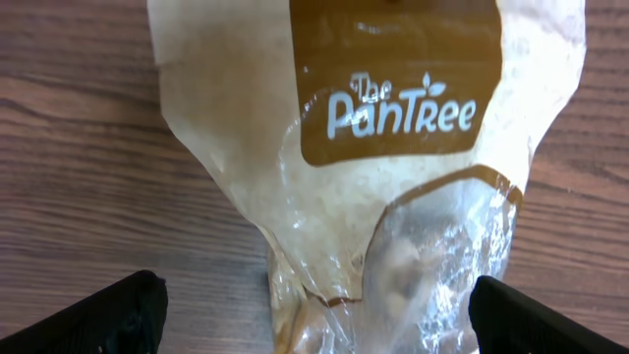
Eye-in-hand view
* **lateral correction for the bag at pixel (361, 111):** Right
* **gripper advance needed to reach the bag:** 2.0 cm
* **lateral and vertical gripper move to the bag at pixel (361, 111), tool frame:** 1.4 cm to the right; 4.9 cm up
